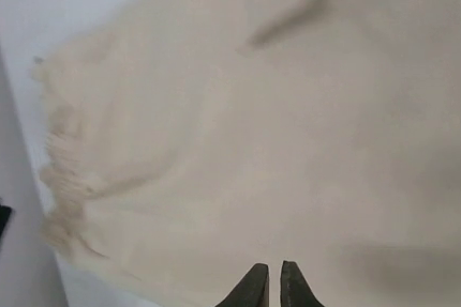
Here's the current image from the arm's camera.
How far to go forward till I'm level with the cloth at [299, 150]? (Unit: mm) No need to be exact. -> 129
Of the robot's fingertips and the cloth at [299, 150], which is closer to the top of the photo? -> the cloth at [299, 150]
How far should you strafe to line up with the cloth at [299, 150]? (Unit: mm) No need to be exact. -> 12 right
